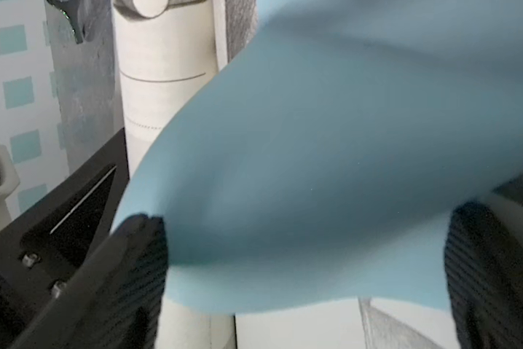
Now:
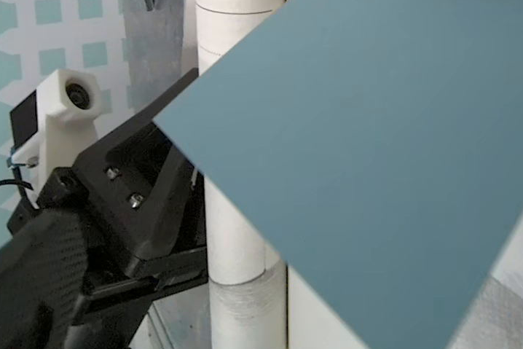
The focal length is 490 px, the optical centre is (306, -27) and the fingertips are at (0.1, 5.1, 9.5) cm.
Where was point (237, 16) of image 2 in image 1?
[166, 84]
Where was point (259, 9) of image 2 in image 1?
[190, 74]
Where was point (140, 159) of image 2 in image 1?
[65, 239]
